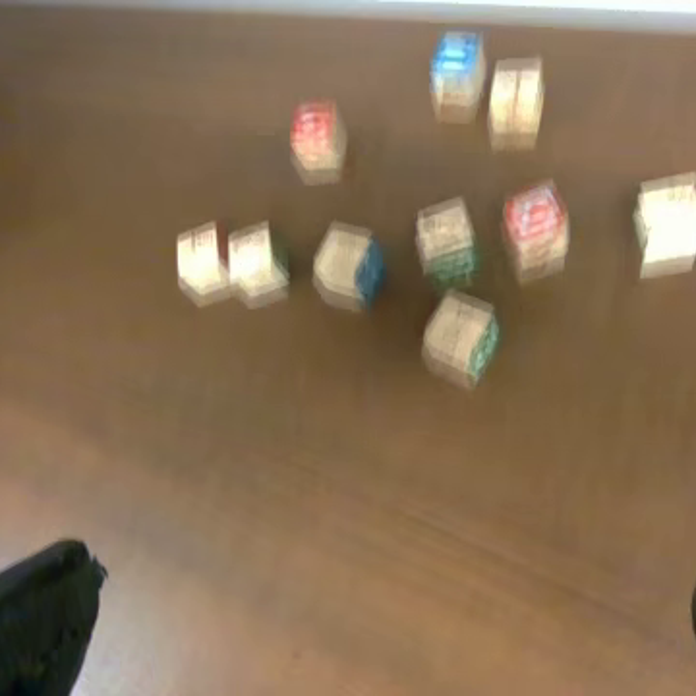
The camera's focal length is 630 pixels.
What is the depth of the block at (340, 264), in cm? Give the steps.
Actual size ~ 4.5 cm
Edge pixels: (316, 256), (382, 278)
Apparent size = sqrt((382 - 316)**2 + (278 - 256)**2) = 70 px
Distance from the camera = focal length * actual size / apparent size = 630 * 4.5 / 70 = 40.5 cm
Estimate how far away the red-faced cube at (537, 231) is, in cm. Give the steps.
Actual size ~ 5.2 cm
Edge pixels: (524, 192), (551, 272)
Apparent size = sqrt((551 - 524)**2 + (272 - 192)**2) = 84 px
Distance from the camera = focal length * actual size / apparent size = 630 * 5.2 / 84 = 39.0 cm
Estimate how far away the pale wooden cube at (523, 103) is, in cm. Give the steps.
Actual size ~ 3.4 cm
Edge pixels: (490, 103), (542, 103)
Apparent size = 542 - 490 = 52 px
Distance from the camera = focal length * actual size / apparent size = 630 * 3.4 / 52 = 41.2 cm
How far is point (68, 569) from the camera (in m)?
0.087
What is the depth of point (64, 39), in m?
0.661
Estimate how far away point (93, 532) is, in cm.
39.5
